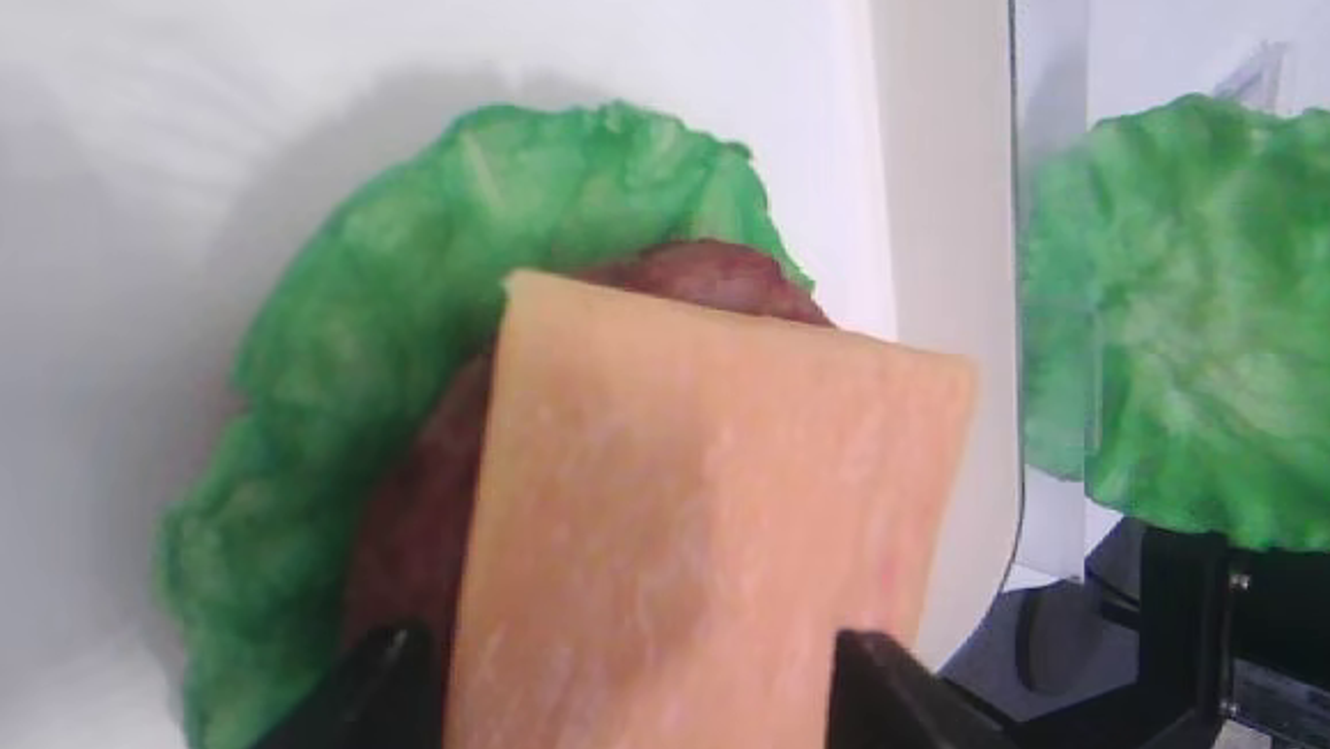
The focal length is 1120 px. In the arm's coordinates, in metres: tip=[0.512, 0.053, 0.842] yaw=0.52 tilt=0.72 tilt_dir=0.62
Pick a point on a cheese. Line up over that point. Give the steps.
Cheese: pixel (697, 603)
Spot straight below the gripper: (576, 637)
Offset right in the image ≈ 0.017 m
Offset up in the image ≈ -0.001 m
Image right, in the arm's axes = (cos(yaw), sin(yaw)) = (cos(0.52), sin(0.52)) = (0.868, 0.497)
Image up, in the arm's axes = (-sin(yaw), cos(yaw)) = (-0.497, 0.868)
Move = offset right × image right + offset up × image up = 0.017 × (0.868, 0.497) + (-0.001) × (-0.497, 0.868) = (0.015, 0.008) m
New position = tip + move = (0.512, 0.053) + (0.015, 0.008) = (0.527, 0.061) m
Length of the move = √(0.015² + 0.008²) = 0.017 m
Lined up already (within 0.02 m)? 0.017 < 0.02, so yes
